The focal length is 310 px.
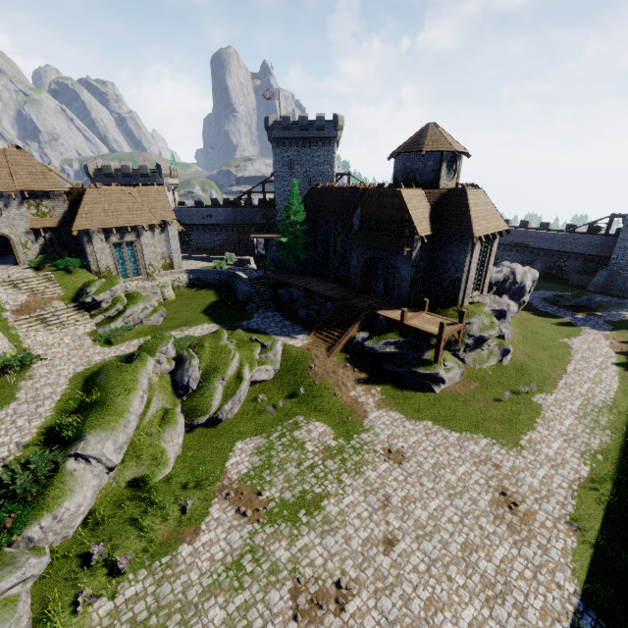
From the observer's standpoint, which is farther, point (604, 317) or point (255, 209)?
point (255, 209)

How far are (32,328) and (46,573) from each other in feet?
55.8

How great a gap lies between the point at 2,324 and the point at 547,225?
225 ft

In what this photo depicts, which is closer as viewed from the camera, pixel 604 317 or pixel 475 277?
pixel 475 277

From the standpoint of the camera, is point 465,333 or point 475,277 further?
point 475,277

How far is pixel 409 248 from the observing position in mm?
23828

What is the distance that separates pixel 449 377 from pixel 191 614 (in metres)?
18.9

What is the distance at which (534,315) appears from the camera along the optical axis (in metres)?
34.5

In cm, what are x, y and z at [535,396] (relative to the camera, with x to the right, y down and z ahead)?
(1515, 568, 2150)

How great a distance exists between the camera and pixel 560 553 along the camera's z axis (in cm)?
1244

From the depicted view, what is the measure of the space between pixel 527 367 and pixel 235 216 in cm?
4715

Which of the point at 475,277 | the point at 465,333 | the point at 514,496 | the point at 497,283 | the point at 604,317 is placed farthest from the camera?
the point at 604,317

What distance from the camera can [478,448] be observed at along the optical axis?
17.3 meters

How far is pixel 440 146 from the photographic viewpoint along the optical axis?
80.7 ft

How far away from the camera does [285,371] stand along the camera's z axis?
22609mm

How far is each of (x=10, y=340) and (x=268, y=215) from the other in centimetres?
4033

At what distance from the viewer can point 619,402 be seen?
21094 mm

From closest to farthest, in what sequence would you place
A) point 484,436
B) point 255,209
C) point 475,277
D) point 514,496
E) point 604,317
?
point 514,496 → point 484,436 → point 475,277 → point 604,317 → point 255,209

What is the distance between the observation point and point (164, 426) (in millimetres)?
17078

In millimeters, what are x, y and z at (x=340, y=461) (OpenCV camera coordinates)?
(1418, 7760, 16500)

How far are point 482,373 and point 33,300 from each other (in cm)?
3442

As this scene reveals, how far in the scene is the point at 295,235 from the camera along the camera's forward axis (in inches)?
1406

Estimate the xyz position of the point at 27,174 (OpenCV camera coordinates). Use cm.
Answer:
(-2381, -1164, 2614)
